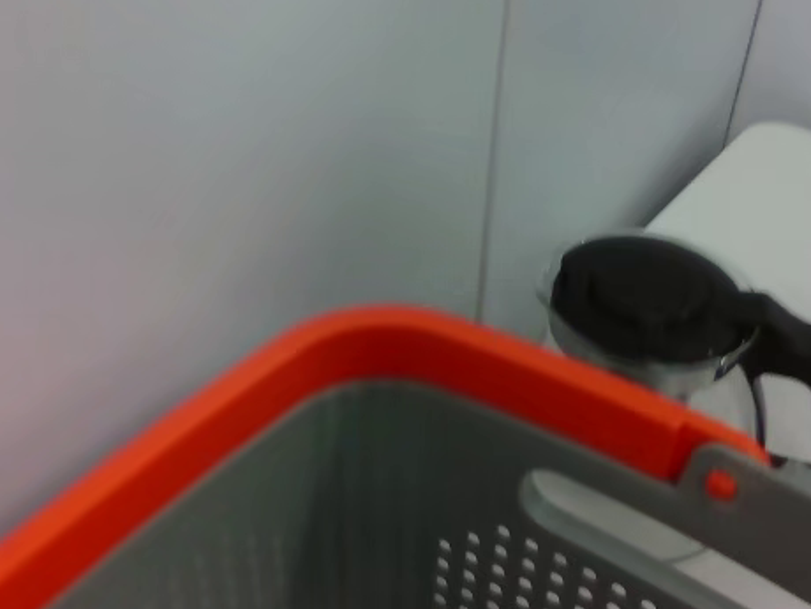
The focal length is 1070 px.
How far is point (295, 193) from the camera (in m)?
0.37
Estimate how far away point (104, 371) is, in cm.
32.9
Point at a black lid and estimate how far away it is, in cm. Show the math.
Pixel: (644, 299)
Opposite edges: (554, 289), (731, 307)
Size in pixels = √((731 - 554)² + (307 - 289)²) = 178 px
True size ≈ 7.2 cm
Depth = focal length · true size / size in pixels = 1070 · 7.2 / 178 = 43.3 cm
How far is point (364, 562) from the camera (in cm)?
39.4
